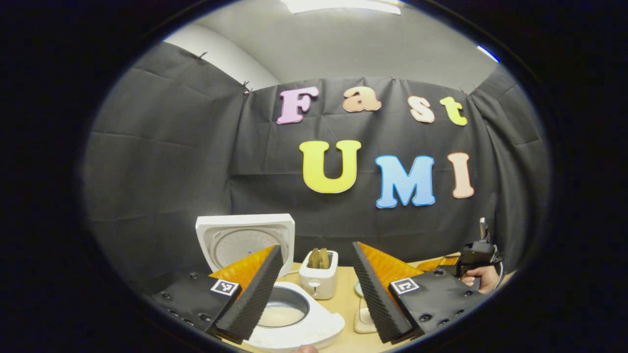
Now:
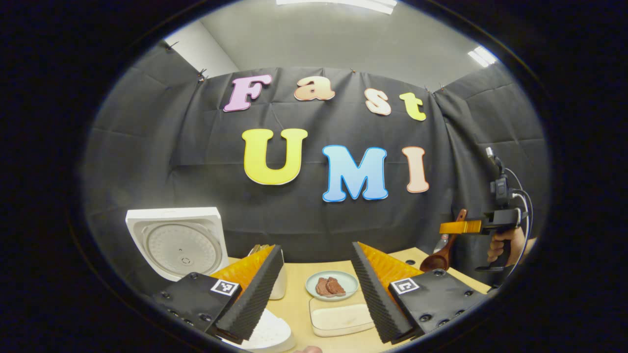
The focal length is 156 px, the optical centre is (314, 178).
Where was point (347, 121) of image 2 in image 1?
[395, 131]
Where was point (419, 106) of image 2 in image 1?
[459, 110]
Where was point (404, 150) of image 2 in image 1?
[449, 156]
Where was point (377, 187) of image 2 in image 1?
[425, 194]
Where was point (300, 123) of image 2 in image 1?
[352, 134]
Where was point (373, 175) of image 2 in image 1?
[422, 183]
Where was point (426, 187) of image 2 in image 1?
[471, 192]
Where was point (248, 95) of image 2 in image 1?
[299, 108]
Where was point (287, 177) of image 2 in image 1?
[344, 186]
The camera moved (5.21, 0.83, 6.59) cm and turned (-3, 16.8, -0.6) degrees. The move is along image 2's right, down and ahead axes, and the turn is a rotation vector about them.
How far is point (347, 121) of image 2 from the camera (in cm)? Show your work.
Same point in image 1: (395, 131)
Lens distortion: too large to triangulate
Depth ≈ 85.4 cm
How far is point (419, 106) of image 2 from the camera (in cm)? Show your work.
Same point in image 1: (459, 110)
Lens distortion: too large to triangulate
Depth ≈ 91.3 cm
